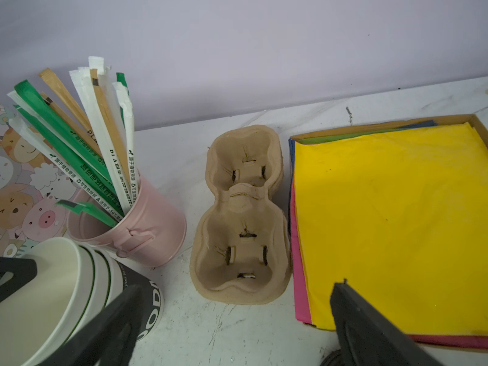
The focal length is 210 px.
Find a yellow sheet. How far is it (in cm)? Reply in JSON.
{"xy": [414, 220], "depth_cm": 20.0}
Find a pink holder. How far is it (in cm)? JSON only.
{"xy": [147, 237], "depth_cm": 24.6}
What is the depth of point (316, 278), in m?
0.19
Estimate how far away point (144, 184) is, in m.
0.24
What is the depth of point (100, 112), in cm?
20.1
